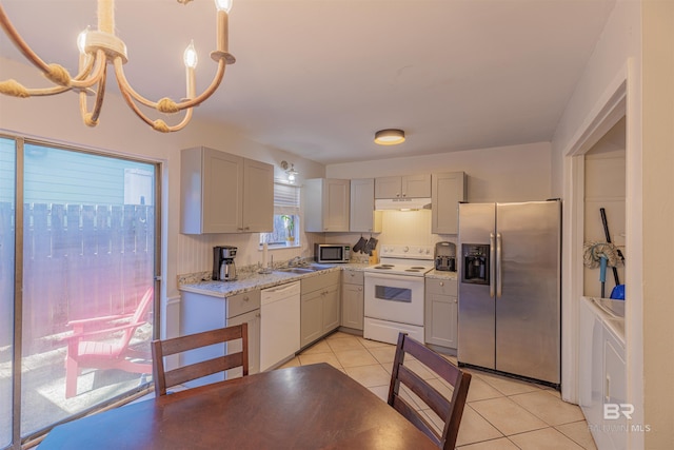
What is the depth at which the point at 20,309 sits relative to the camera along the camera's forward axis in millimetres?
1992

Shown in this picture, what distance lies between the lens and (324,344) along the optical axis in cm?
380

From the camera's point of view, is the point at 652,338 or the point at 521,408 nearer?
the point at 652,338

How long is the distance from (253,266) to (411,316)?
1945 mm

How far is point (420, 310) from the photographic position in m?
3.63

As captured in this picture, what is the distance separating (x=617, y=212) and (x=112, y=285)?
3.97m

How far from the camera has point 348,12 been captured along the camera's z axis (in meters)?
1.47

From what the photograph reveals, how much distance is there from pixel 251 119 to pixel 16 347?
2344mm

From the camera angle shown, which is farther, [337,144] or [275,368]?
[337,144]

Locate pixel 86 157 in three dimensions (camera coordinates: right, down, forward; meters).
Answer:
(-1.87, -0.50, 2.34)

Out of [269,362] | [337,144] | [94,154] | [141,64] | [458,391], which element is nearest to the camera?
[458,391]

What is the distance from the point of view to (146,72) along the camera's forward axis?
79.7 inches

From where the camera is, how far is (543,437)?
2146 millimetres

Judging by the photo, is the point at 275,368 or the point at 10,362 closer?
the point at 10,362

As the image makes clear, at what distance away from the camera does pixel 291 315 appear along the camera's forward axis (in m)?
3.27

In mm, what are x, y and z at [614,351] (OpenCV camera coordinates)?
(1516, 690, 1715)

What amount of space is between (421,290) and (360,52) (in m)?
2.66

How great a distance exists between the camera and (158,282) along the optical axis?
2.82 metres

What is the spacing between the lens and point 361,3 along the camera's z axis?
4.64ft

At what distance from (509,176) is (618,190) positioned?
1.52m

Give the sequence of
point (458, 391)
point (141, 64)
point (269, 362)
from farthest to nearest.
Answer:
point (269, 362)
point (141, 64)
point (458, 391)

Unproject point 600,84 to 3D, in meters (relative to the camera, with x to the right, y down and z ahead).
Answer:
(1.38, -0.73, 1.64)

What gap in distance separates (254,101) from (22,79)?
55.2 inches
